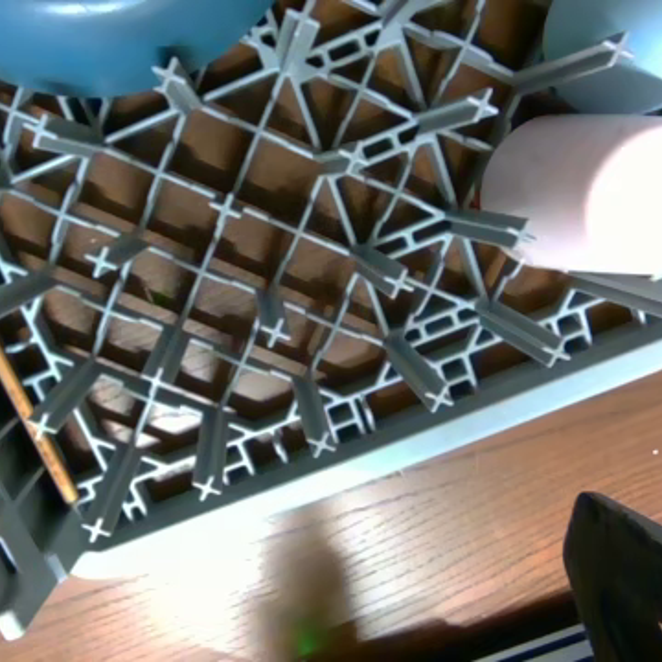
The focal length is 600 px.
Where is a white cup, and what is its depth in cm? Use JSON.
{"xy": [618, 182], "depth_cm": 21.6}
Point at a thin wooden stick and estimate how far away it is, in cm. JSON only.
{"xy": [8, 385], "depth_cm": 31.8}
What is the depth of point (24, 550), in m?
0.292
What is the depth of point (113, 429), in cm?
34.9
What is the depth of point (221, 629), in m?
0.384
